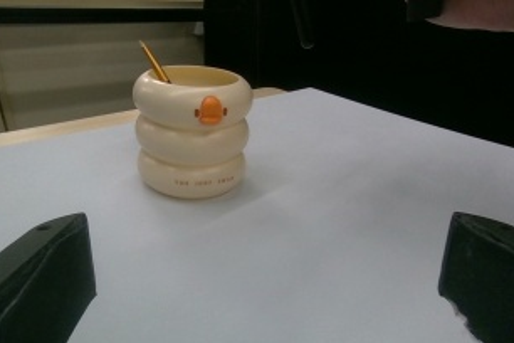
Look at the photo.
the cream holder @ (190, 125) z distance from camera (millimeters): 283
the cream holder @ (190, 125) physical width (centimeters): 9.5
